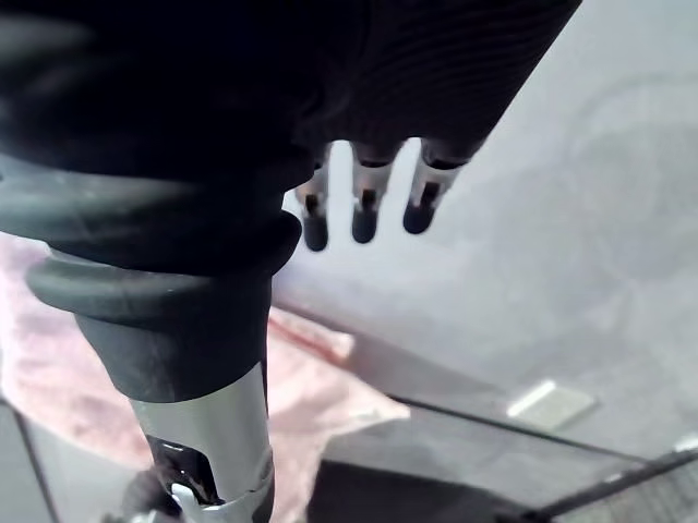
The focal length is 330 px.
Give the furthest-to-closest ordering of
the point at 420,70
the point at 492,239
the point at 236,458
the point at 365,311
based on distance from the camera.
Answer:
the point at 365,311, the point at 492,239, the point at 236,458, the point at 420,70

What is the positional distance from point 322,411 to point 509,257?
0.884 ft

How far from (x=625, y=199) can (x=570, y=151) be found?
78 millimetres

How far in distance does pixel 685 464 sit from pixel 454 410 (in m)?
0.446

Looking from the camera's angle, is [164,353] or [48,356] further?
[48,356]

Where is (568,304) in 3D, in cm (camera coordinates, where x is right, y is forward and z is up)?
(25.6, 36.9, -3.4)

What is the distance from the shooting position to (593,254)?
327 mm

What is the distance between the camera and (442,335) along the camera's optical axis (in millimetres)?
403

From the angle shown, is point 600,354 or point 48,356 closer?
point 48,356

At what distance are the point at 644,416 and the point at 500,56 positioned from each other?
0.696 m

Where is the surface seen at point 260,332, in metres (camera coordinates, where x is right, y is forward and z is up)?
(-0.018, 0.077, -0.013)

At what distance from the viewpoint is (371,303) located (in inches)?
14.58

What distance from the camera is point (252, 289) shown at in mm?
67

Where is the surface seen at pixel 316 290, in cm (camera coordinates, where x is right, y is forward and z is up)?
(-2.4, 35.8, -1.7)

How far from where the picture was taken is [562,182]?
28.1 centimetres

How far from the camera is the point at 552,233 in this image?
0.313 metres

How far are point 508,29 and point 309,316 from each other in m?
0.343

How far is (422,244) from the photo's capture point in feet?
1.054

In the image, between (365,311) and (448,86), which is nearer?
(448,86)

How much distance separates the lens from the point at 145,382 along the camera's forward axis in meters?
0.069

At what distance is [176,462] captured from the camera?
0.083 meters

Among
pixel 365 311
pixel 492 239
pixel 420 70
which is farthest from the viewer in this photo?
pixel 365 311

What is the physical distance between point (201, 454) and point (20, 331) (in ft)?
1.162
